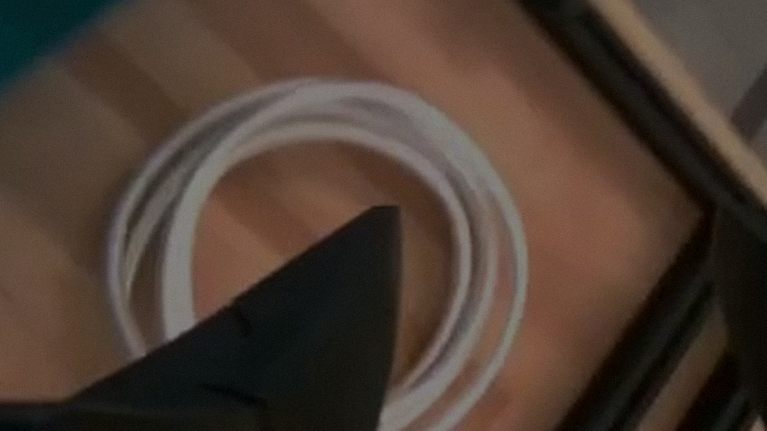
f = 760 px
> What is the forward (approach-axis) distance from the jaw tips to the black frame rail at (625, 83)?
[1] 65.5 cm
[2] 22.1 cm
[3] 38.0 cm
2
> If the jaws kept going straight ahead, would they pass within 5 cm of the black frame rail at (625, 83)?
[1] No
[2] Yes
1
